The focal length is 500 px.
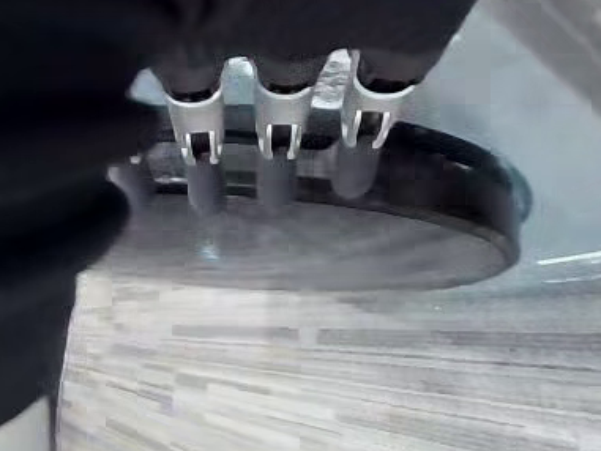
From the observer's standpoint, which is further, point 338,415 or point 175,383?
point 175,383

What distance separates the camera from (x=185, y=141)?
5.45 inches

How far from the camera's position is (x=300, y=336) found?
0.90 meters

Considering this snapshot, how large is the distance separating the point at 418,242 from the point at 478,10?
0.14 metres

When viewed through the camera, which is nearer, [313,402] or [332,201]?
[332,201]

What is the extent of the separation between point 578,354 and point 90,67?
2.205 feet

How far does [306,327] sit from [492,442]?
335mm

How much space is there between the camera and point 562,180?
324 mm

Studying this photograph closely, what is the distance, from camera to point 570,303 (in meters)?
0.63

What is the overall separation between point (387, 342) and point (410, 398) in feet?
0.28

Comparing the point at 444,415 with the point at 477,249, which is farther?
the point at 444,415

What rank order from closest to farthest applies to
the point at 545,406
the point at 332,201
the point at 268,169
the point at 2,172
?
the point at 2,172 < the point at 268,169 < the point at 332,201 < the point at 545,406

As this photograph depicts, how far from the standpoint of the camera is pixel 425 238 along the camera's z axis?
29.9 cm

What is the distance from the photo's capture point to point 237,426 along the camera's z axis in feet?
3.18

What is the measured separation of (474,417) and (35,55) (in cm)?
72.8

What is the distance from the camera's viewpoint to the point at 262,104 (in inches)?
5.11

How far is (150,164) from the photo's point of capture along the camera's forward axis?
226mm

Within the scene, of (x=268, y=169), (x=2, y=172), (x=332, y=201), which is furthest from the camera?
(x=332, y=201)

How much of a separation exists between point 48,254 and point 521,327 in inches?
26.73

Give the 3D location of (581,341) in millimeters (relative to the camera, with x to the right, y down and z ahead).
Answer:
(309, 132, 617)

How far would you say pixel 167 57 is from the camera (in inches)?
2.95

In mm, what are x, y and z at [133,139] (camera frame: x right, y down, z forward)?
(-24, -13, 70)

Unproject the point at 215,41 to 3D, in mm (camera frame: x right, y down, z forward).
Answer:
(-14, -29, 81)
